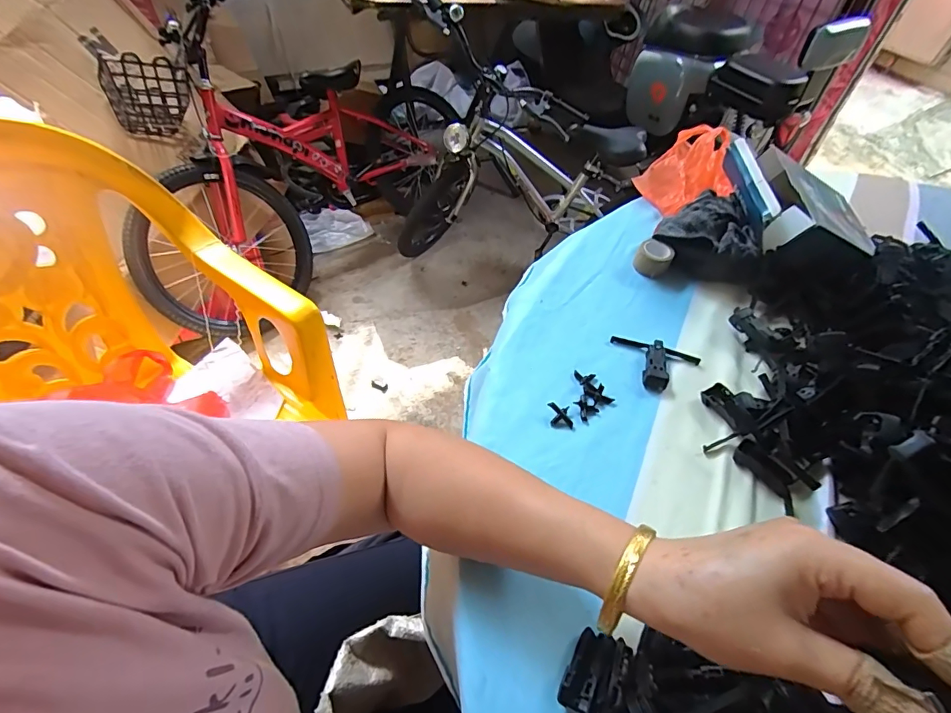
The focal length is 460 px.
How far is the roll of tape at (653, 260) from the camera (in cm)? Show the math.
Edges: (660, 241), (644, 276)
Actual span ≈ 4.3 cm
Span in pixels = √((660 − 644)² + (276 − 241)²) = 38 px
Depth = focal length × actual span / span in pixels = 460 × 4.3 / 38 = 52.1 cm
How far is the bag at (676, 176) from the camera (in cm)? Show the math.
Edges: (631, 179), (730, 144)
Actual span ≈ 13.7 cm
Span in pixels = √((730 − 631)² + (179 − 144)²) = 105 px
Depth = focal length × actual span / span in pixels = 460 × 13.7 / 105 = 60.0 cm
